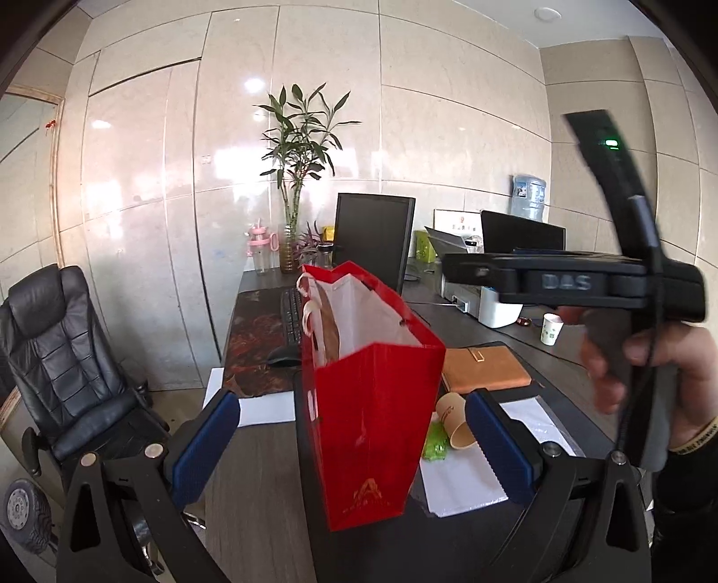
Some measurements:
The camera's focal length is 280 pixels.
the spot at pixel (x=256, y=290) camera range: 44 in.
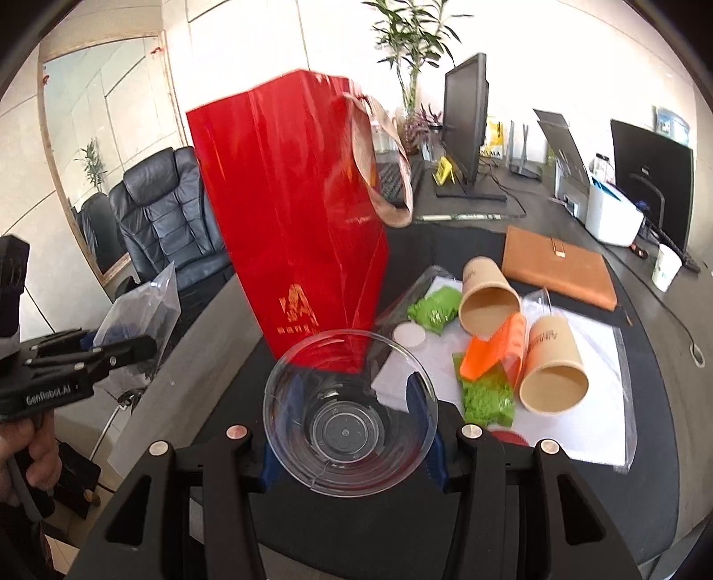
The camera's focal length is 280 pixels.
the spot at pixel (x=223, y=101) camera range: 5 in.
